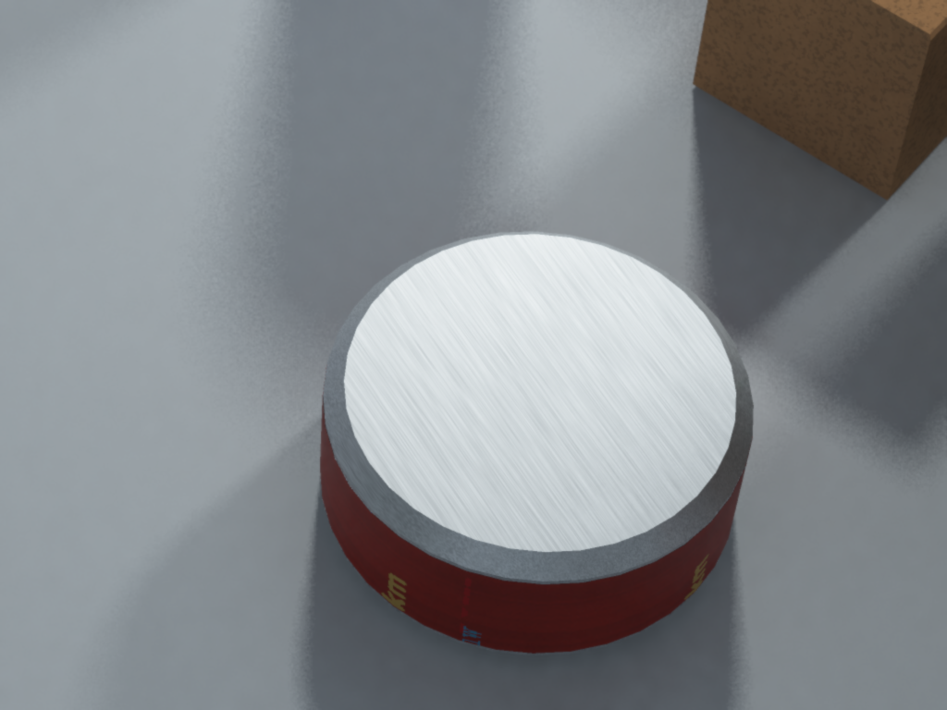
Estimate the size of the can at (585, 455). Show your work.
Real size: about 8.3 cm
Edges: (322, 393), (739, 492)
Size in pixels = sqrt((739 - 322)^2 + (492 - 393)^2) = 429 px
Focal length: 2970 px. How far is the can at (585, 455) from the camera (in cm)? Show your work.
Distance = focal length * real size / size in pixels = 2970 * 8.3 / 429 = 57.5 cm
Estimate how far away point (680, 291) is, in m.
0.599
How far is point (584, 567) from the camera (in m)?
0.560
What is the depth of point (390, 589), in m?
0.581
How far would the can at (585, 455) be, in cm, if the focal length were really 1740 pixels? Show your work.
Distance = focal length * real size / size in pixels = 1740 * 8.3 / 429 = 33.7 cm
